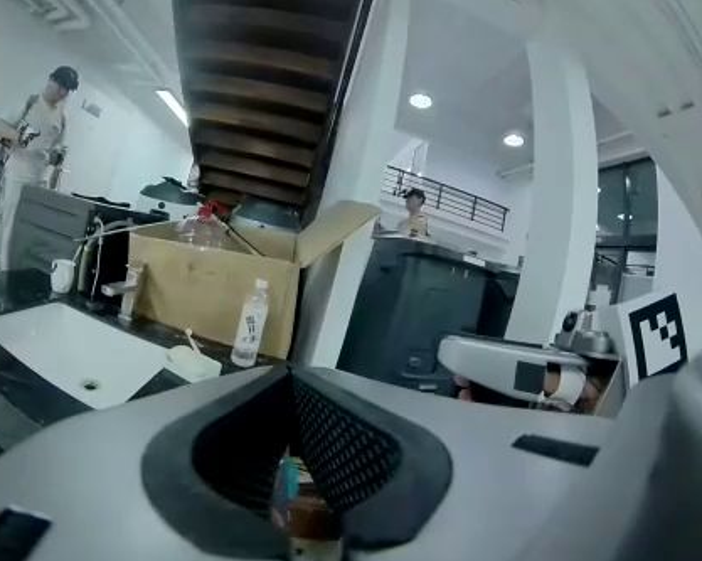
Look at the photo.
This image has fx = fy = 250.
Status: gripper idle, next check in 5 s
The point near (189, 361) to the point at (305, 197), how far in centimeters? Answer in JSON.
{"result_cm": 246}
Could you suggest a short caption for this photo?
Gripper view beside a sink and stairs
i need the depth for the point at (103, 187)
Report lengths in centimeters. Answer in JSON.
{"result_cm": 209}
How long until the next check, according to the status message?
5 s
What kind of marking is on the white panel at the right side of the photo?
It has a black and white square pattern, like a fiducial marker.
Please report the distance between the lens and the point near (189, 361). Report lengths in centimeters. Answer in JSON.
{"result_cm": 49}
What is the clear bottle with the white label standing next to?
A cardboard box
